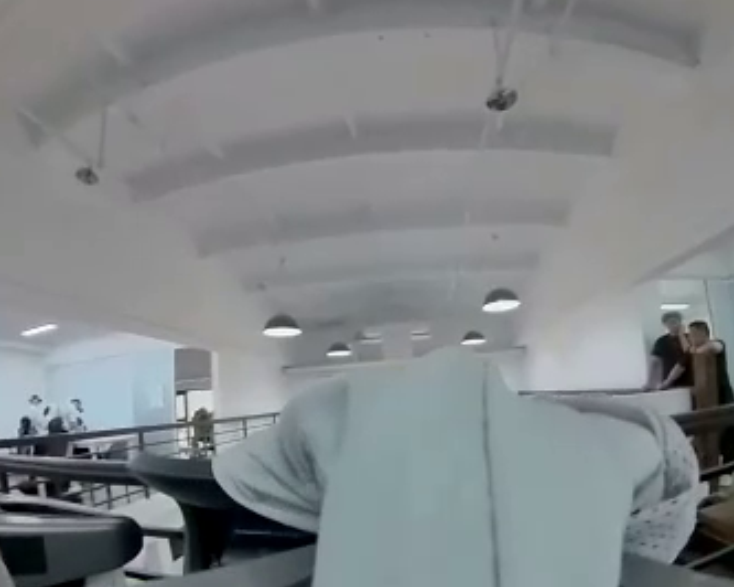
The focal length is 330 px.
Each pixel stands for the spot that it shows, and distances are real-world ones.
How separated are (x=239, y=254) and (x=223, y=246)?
27.9 centimetres

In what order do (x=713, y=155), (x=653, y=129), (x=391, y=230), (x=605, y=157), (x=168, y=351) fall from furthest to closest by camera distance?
(x=168, y=351)
(x=391, y=230)
(x=605, y=157)
(x=653, y=129)
(x=713, y=155)

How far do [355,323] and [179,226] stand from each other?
3.921 metres

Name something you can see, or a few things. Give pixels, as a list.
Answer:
- cloth [459,479]

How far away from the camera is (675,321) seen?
2721 mm

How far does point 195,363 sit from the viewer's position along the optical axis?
262.23 inches

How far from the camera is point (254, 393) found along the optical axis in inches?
267.87

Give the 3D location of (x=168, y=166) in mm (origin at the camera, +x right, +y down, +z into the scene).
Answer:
(-2352, -1539, 3846)

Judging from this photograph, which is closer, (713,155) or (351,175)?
(713,155)

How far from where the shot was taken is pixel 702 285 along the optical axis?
3.144m

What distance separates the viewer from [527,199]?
14.351ft

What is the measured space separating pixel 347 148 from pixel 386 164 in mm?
499

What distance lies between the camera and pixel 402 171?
410.0cm

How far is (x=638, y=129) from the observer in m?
2.778

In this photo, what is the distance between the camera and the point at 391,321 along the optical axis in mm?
7308

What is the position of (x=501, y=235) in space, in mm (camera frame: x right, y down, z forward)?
(2094, -999, 5093)

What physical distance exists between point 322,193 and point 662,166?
12.880 feet

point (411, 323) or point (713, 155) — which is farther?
point (411, 323)
